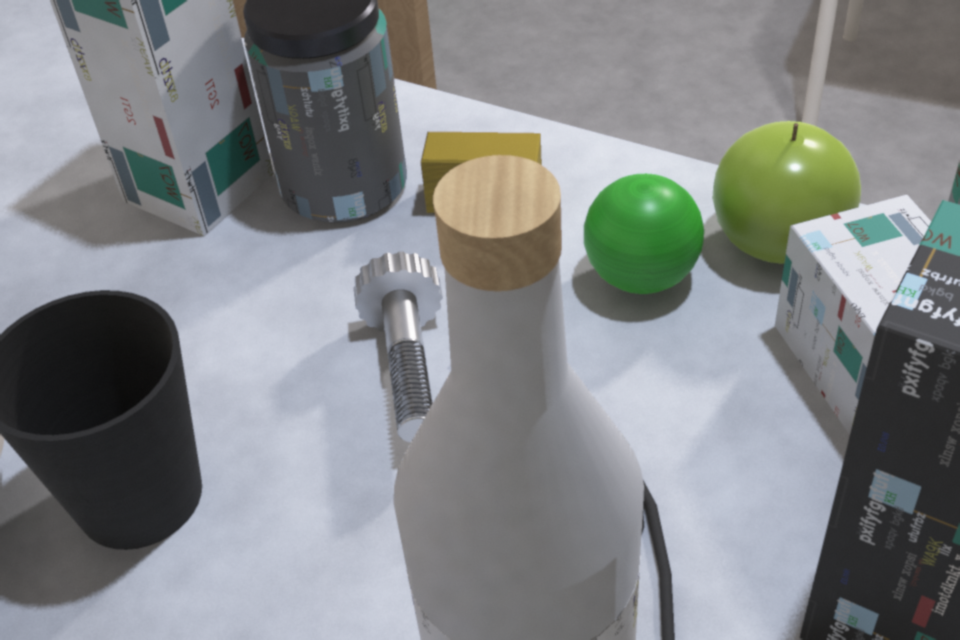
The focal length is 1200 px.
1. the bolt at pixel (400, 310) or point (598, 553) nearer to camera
It's point (598, 553).
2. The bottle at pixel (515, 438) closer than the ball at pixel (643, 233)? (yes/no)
Yes.
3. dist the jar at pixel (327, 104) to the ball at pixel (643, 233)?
Best guess: 19.1 centimetres.
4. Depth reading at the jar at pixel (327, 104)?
The depth is 67.0 centimetres.
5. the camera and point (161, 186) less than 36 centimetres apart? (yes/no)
No.
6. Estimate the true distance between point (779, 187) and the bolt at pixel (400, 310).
Around 21.2 centimetres, point to point.
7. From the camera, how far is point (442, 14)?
It's 265.0 centimetres away.
